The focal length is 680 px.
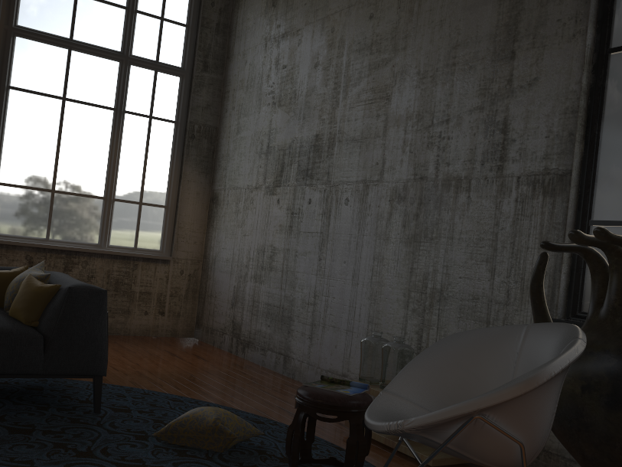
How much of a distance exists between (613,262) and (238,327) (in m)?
4.79

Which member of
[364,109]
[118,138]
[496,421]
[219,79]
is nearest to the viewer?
[496,421]

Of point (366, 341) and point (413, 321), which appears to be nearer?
point (366, 341)

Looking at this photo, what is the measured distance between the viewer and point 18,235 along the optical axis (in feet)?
24.0

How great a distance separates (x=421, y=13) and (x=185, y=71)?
146 inches

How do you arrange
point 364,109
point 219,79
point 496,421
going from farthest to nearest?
1. point 219,79
2. point 364,109
3. point 496,421

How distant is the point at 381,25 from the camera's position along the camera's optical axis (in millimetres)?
5884

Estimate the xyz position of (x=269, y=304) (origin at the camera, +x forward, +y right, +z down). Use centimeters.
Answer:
(694, -42, 73)

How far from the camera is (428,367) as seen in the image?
304cm

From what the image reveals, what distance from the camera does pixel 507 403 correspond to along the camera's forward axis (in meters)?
2.33

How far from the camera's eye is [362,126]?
5950 mm

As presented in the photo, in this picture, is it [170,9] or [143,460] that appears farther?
[170,9]

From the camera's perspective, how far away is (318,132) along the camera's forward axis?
6527 millimetres

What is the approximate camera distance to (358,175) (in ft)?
19.4

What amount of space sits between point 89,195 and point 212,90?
200 cm

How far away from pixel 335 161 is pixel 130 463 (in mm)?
3505

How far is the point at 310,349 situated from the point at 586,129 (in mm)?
3167

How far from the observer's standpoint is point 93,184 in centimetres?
774

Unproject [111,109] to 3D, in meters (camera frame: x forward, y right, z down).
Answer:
(7.81, -2.31, -1.44)

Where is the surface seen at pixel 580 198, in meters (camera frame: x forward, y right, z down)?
(4.13, 1.63, -0.21)

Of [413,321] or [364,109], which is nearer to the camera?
[413,321]

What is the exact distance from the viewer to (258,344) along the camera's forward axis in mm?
7031

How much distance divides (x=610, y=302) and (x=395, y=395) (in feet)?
4.07
